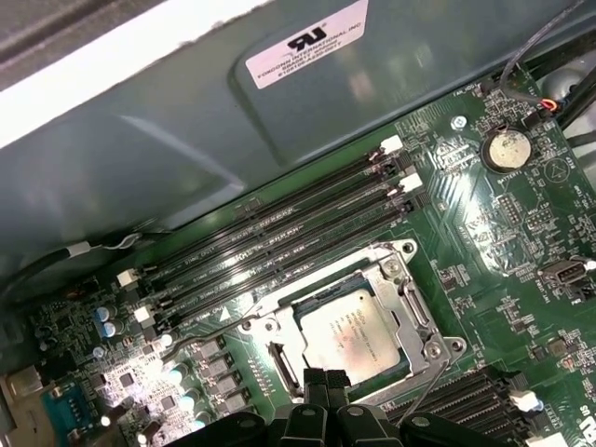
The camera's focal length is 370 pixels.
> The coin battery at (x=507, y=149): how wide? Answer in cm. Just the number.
2.3
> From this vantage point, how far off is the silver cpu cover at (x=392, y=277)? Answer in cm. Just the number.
18.5
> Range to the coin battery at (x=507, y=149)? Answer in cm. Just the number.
18.1
